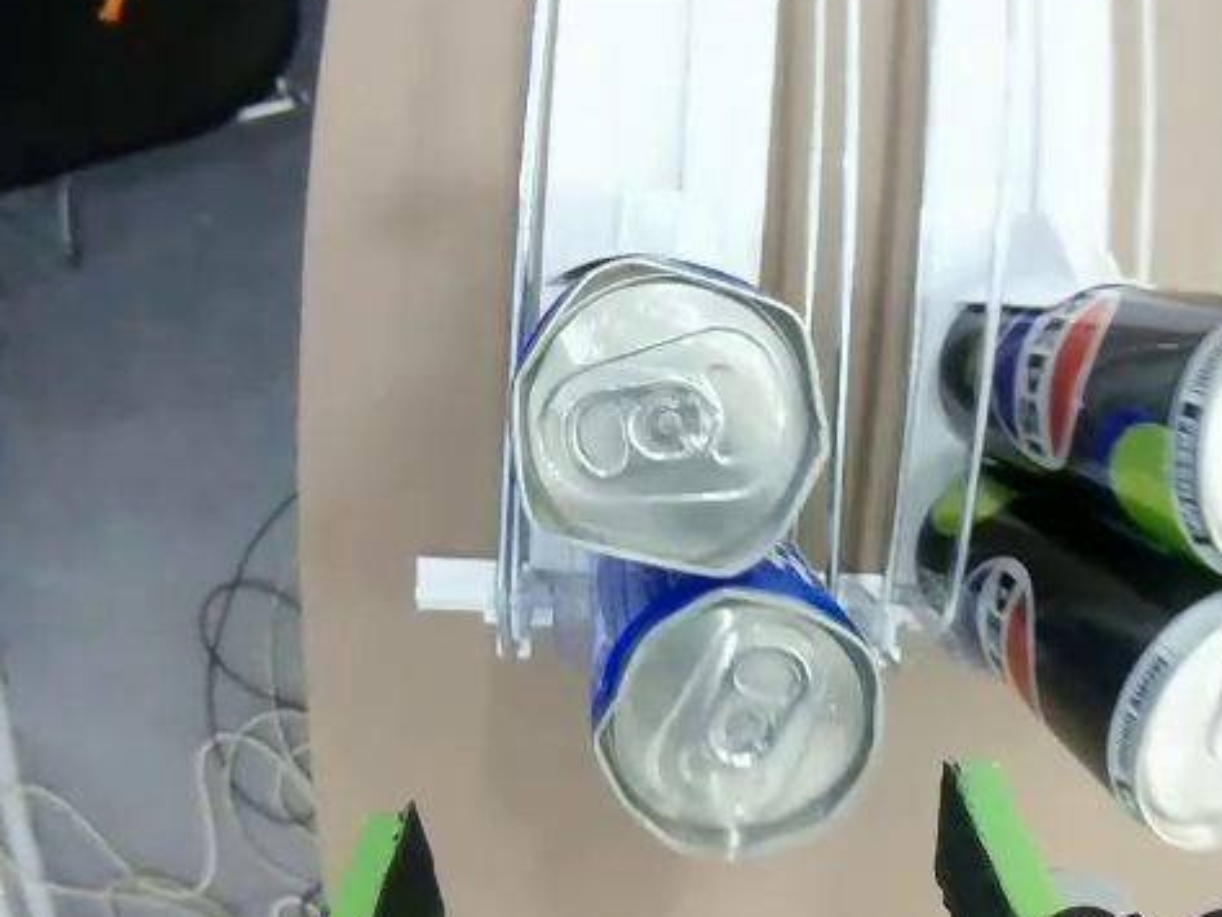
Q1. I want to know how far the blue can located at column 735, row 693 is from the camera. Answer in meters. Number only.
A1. 0.15

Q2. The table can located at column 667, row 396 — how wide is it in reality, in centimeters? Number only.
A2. 5

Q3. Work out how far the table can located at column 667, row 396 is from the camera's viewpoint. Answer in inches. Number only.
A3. 5

